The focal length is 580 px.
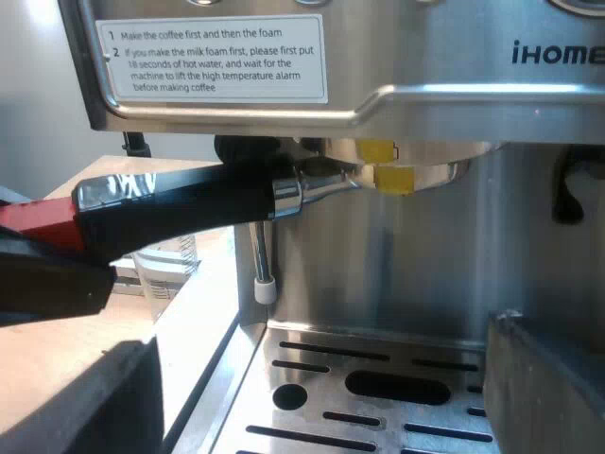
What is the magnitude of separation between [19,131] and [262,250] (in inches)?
44.49

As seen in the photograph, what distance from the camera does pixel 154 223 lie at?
0.216 metres

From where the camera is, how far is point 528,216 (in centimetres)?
29.4

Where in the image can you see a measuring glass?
[170, 265]

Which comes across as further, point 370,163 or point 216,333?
point 216,333

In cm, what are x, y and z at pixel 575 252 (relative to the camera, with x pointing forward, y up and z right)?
(29.7, -0.7, 13.5)

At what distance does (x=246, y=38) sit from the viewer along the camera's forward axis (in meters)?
0.168

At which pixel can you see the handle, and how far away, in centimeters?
(180, 208), 22.2 centimeters

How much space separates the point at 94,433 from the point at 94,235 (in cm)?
13.9

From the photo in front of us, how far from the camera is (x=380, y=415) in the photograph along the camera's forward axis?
0.299m

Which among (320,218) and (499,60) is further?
(320,218)

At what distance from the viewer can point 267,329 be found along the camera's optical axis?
0.364 meters

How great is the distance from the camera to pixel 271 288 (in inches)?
13.54

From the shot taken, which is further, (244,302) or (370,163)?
(244,302)

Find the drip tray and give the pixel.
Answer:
[378, 383]

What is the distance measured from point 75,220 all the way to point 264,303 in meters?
0.161

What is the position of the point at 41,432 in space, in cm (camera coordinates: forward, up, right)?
(7.3, -2.4, -3.4)

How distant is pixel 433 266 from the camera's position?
0.319m

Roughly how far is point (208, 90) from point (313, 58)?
0.035 m

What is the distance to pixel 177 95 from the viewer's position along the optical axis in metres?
0.182
